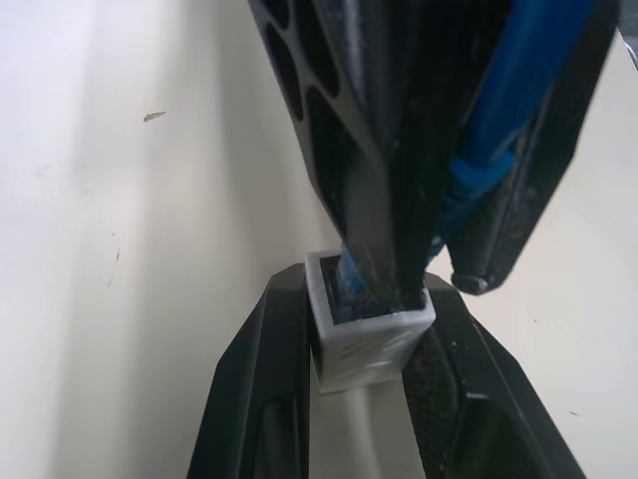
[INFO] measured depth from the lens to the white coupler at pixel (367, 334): 6.9 cm
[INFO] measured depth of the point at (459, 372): 6.1 cm
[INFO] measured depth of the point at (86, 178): 11.8 cm
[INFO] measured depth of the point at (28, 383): 9.1 cm
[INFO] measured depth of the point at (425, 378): 7.1 cm
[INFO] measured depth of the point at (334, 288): 7.3 cm
